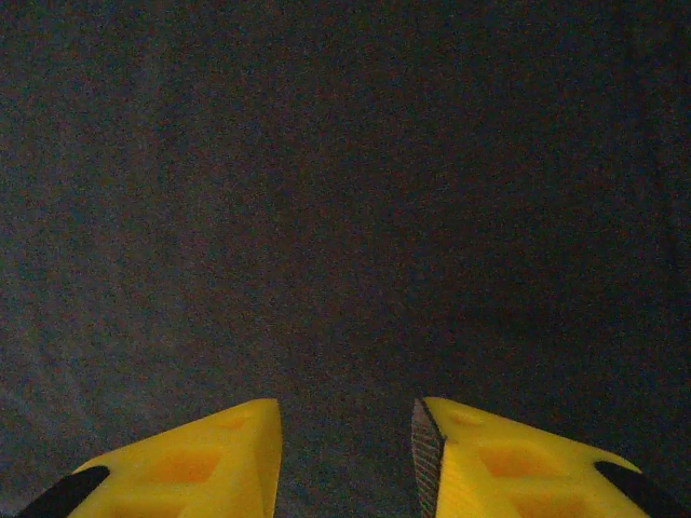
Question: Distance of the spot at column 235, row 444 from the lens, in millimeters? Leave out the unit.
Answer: 70

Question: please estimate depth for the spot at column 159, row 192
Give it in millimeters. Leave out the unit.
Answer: 149

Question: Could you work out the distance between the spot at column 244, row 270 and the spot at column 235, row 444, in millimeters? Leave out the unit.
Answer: 79

